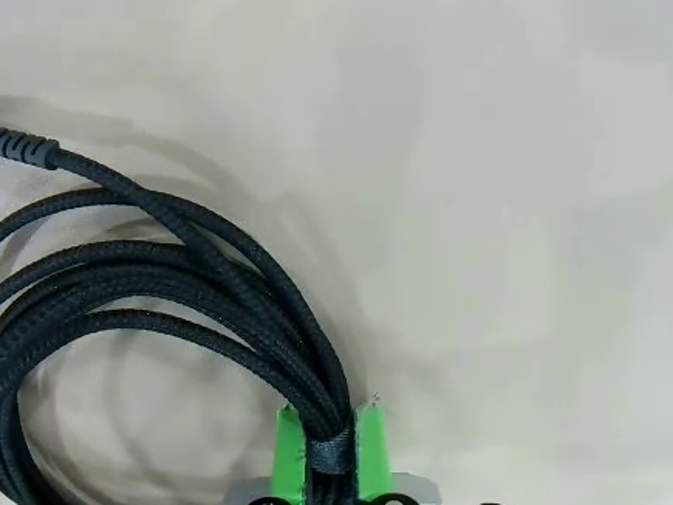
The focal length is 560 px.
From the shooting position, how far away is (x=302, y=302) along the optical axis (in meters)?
0.13

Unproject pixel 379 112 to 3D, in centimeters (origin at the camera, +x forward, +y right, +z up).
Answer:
(13.3, 1.0, 3.4)

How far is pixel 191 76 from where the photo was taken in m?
0.13

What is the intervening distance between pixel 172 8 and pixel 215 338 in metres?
0.08

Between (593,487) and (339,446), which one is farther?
(593,487)

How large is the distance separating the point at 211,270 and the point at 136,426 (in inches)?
2.32

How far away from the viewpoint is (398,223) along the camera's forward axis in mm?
140

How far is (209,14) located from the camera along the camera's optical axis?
0.12 metres

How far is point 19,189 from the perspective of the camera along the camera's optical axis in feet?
0.43

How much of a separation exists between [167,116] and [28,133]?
3.8cm

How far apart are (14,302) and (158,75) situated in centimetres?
7.1

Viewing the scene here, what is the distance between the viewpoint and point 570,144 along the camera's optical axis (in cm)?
13.7

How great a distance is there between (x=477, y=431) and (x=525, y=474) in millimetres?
28

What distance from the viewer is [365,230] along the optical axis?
0.461ft

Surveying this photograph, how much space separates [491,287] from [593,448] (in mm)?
73

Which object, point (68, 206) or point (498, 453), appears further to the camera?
point (498, 453)

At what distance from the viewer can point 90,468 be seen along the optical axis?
0.510ft

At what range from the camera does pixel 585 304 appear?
150 mm

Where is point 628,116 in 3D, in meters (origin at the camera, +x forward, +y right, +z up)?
(0.136, 0.079, 0.038)

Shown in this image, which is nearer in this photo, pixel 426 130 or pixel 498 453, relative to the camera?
pixel 426 130

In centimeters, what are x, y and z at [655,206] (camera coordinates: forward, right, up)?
(14.4, 9.1, 1.5)
